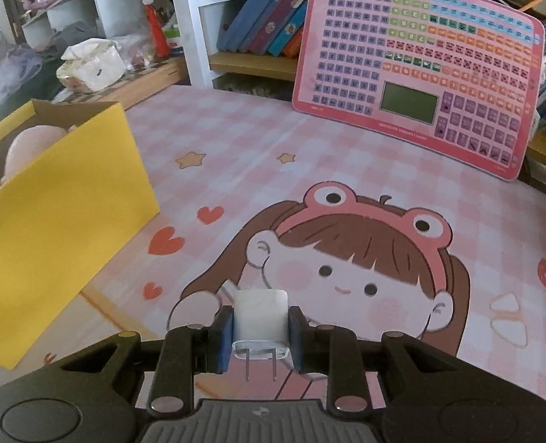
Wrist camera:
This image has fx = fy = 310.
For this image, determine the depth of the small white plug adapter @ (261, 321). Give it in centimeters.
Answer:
Approximately 12.4cm.
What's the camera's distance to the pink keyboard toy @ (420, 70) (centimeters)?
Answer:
Roughly 31.2cm.
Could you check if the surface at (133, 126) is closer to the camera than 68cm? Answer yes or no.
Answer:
yes
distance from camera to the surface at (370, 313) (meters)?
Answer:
Approximately 0.201m.
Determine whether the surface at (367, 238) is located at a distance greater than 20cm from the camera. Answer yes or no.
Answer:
yes
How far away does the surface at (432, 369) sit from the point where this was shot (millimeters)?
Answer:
The surface at (432, 369) sits about 72mm away.
